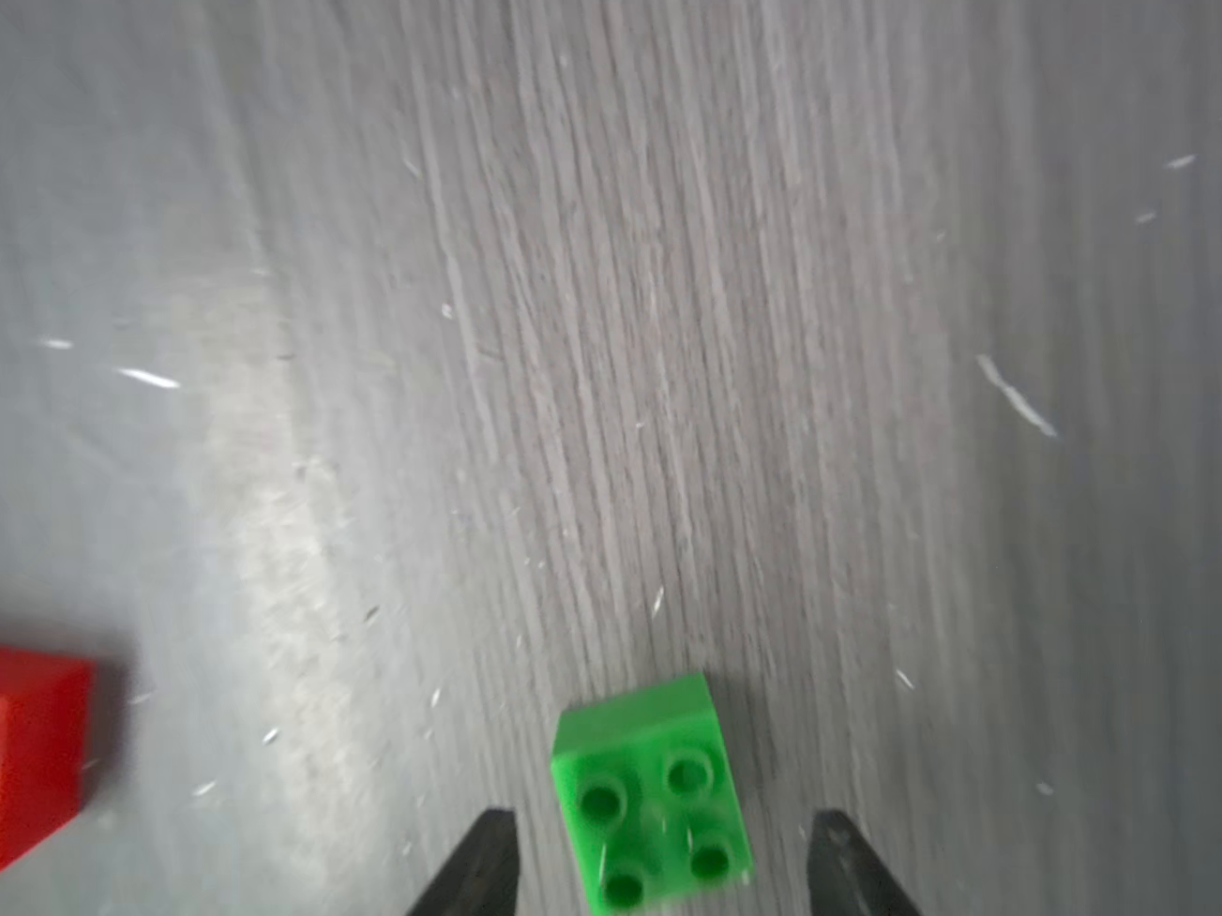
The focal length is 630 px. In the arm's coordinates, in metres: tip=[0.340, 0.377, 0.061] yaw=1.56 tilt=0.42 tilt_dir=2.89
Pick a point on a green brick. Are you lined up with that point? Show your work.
Green brick: pixel (640, 763)
Going straight down, the gripper lands at: (681, 779)
Error right in the picture ≈ -0.007 m
Error up in the picture ≈ 0.002 m
Picture right, in the arm's axes = (cos(yaw), sin(yaw)) = (cos(1.56), sin(1.56)) = (0.011, 1.000)
Picture up, in the arm's axes = (-sin(yaw), cos(yaw)) = (-1.000, 0.011)
Move = error right × picture right + error up × picture up = -0.007 × (0.011, 1.000) + 0.002 × (-1.000, 0.011) = (-0.002, -0.007) m
Target = tip + move = (0.340, 0.377) + (-0.002, -0.007) = (0.338, 0.370) m
Distance to move = √((-0.002)² + (-0.007)²) = 0.007 m
Lined up (within 0.02 m)? 0.007 < 0.02, so yes
